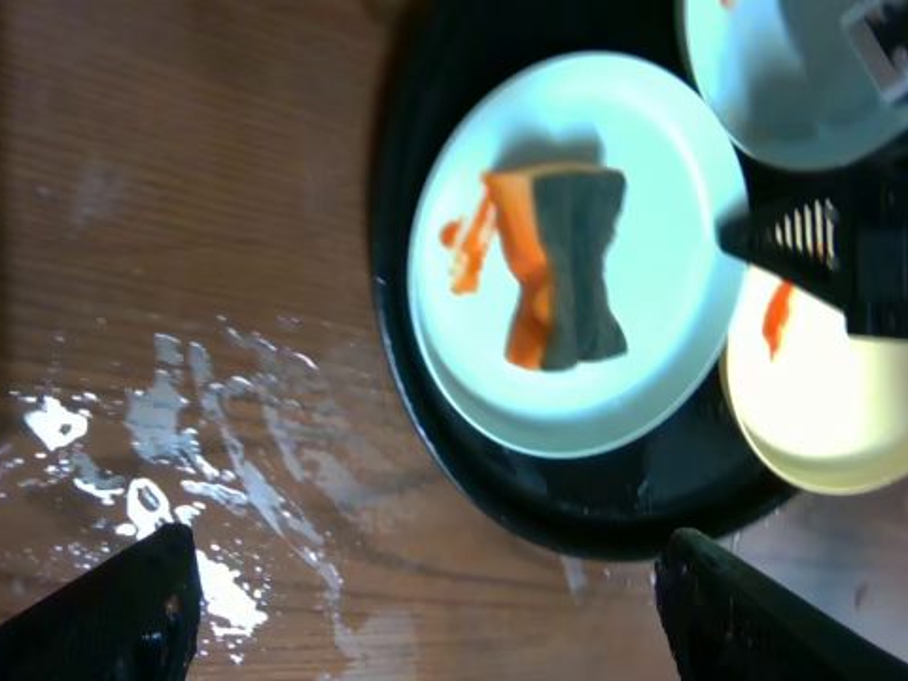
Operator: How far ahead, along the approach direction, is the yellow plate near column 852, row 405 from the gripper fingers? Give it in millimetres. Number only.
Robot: 250
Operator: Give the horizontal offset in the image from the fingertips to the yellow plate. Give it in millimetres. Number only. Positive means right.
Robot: 260
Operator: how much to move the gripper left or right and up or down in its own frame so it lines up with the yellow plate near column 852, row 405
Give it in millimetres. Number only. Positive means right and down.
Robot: 260, 129
